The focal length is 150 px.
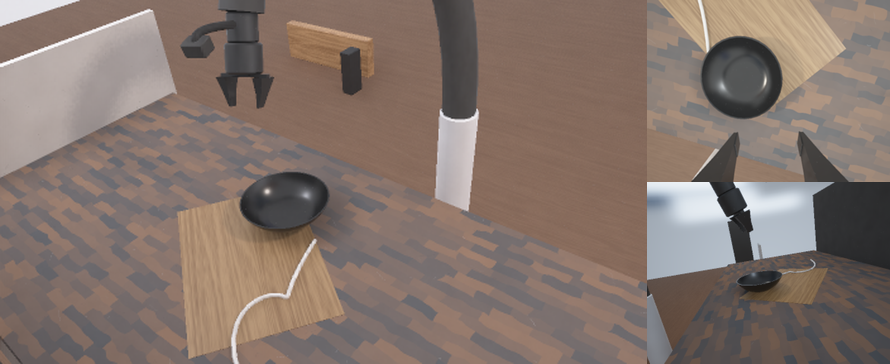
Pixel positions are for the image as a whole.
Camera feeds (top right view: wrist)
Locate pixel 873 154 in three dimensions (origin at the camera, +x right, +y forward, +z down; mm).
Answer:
(256, 361, 154)

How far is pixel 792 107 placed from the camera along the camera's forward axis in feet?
1.159

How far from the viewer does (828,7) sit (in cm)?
30.5

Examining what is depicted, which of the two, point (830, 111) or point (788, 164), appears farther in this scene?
point (788, 164)

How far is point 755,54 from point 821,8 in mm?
166

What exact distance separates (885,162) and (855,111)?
0.506 feet

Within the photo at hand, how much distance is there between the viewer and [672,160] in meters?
1.256

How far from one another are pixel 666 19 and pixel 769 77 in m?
0.268

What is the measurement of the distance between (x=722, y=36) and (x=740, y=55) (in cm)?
6.0

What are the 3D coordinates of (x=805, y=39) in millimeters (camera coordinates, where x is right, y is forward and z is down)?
(79, 320, -111)

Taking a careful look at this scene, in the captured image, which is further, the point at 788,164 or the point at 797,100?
the point at 788,164

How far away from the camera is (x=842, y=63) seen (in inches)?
12.77

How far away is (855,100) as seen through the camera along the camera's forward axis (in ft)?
1.109

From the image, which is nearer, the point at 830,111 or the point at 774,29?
the point at 774,29

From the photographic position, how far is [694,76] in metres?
0.358

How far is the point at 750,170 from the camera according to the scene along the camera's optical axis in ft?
3.977

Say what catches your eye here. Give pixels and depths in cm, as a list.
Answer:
- bowl (741, 77): 34.4 cm

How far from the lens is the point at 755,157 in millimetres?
389
